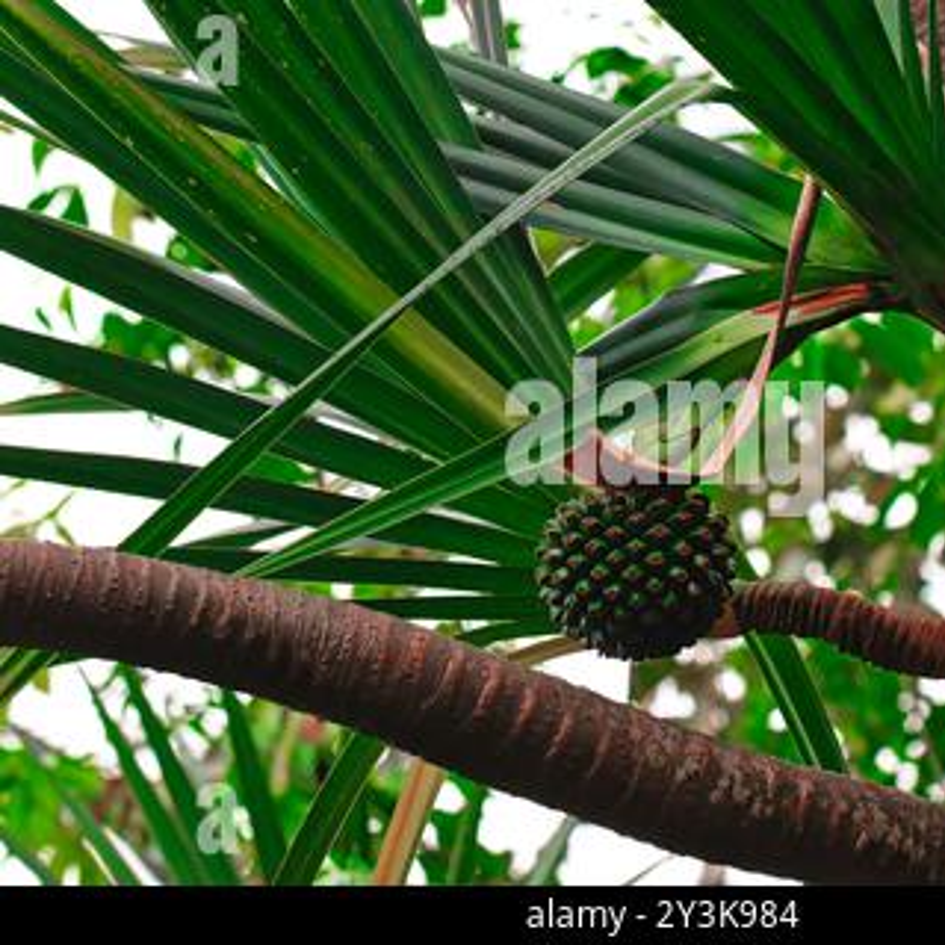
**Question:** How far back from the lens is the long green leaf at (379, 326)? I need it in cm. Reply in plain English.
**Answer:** The range from the camera to the long green leaf at (379, 326) is 200.1 cm.

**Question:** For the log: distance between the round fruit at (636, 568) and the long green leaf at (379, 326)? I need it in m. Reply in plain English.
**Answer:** The distance of the round fruit at (636, 568) from the long green leaf at (379, 326) is about 0.356 m.

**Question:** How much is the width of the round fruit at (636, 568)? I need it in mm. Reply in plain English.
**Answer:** The estimated width of the round fruit at (636, 568) is 139 mm.

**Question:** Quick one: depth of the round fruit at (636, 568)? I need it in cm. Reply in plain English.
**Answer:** In camera coordinates, the round fruit at (636, 568) has a depth of 228.1 cm.

